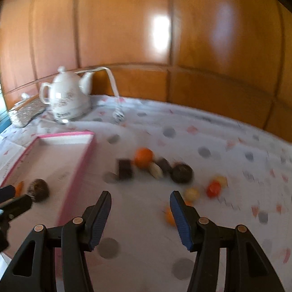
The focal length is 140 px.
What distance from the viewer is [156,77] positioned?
0.424 m

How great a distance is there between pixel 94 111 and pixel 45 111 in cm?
29.6

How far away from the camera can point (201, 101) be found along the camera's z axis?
0.423 metres

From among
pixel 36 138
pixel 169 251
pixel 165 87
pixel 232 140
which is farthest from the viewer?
pixel 165 87

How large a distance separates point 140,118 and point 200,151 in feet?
0.665

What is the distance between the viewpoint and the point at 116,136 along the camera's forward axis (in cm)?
32.6

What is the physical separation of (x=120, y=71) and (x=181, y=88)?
0.223 meters

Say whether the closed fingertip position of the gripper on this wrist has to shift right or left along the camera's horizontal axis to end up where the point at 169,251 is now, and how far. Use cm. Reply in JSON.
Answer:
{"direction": "right", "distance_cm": 3.6}

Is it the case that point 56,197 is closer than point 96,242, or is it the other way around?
point 96,242

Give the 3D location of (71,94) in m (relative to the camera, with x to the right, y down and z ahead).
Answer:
(-0.233, -0.170, 0.371)

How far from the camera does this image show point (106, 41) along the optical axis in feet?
1.243

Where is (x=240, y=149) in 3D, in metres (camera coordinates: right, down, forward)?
(0.240, 0.005, 0.294)

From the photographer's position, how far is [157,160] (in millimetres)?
238

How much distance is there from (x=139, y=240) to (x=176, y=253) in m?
0.055

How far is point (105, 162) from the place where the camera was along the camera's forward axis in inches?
10.38

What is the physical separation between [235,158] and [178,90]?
0.278 m

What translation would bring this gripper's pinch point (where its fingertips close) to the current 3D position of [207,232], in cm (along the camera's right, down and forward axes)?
(3.9, 0.1, -6.5)

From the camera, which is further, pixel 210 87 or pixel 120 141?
pixel 210 87

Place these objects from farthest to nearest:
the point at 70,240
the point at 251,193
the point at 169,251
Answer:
the point at 251,193
the point at 169,251
the point at 70,240

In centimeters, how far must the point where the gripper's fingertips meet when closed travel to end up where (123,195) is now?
9.3

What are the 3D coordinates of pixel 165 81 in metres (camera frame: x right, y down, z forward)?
(0.066, -0.217, 0.423)

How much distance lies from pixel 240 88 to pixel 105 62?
47.6 centimetres

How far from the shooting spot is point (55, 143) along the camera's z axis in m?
0.305

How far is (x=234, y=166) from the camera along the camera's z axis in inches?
10.65

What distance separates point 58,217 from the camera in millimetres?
137

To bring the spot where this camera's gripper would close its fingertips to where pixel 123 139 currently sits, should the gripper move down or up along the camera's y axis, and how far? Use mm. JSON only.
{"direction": "up", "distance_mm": 61}

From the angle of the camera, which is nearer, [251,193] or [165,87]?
[251,193]
